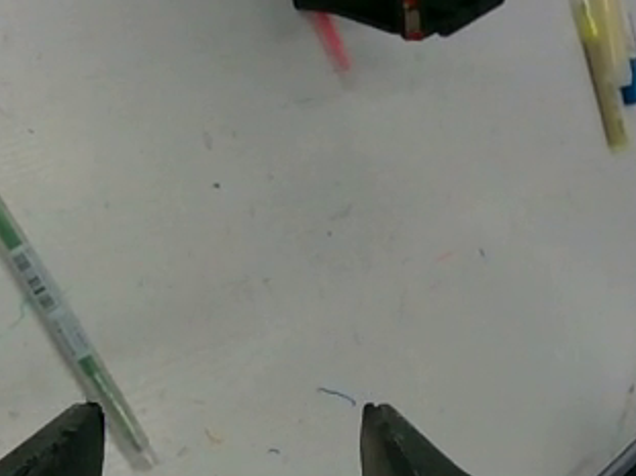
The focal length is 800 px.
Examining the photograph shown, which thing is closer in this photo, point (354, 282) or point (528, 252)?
point (354, 282)

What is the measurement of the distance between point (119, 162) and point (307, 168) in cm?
9.9

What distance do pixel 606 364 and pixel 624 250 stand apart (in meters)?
0.085

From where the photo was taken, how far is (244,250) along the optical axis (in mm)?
359

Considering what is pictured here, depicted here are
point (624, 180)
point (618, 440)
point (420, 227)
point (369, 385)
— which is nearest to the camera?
point (369, 385)

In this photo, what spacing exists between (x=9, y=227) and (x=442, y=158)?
25.0cm

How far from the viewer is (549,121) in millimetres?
525

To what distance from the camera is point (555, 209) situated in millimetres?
514

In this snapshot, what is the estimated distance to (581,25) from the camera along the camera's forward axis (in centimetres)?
56.4

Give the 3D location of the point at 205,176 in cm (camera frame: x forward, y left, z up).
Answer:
(35.3, 5.0, 2.7)

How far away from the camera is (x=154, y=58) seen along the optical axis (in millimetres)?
345

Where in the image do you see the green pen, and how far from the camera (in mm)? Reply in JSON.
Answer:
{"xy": [39, 297], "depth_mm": 289}

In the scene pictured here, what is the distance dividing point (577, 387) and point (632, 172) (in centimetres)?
17.3

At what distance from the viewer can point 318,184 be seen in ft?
1.287

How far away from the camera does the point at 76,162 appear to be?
31.5 centimetres

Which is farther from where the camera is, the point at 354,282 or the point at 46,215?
the point at 354,282

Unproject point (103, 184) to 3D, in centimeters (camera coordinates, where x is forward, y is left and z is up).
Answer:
(32.1, 8.7, 2.1)

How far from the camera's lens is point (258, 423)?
35.0 cm
